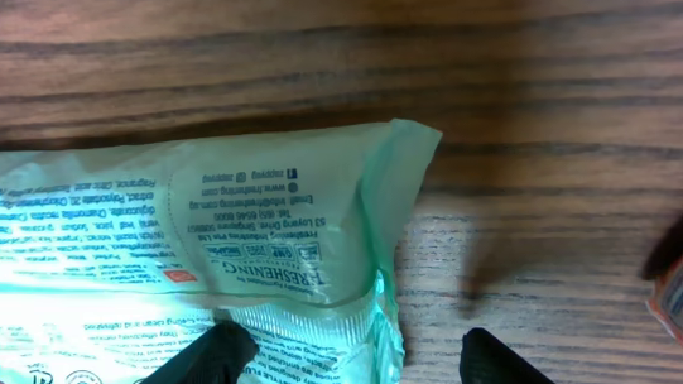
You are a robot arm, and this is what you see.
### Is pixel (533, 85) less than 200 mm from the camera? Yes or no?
yes

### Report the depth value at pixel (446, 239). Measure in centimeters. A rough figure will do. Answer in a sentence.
Pixel (446, 239) sits 9 cm from the camera.

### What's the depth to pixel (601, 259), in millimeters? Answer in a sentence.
Pixel (601, 259) has a depth from the camera of 88 mm.

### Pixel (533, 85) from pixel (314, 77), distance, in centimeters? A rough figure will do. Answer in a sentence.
The direct distance between pixel (533, 85) and pixel (314, 77) works out to 4 cm.

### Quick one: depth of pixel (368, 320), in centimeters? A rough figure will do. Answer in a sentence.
From the viewpoint of this photo, pixel (368, 320) is 9 cm away.

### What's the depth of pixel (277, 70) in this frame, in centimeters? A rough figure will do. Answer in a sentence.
Measured from the camera, pixel (277, 70) is 8 cm away.

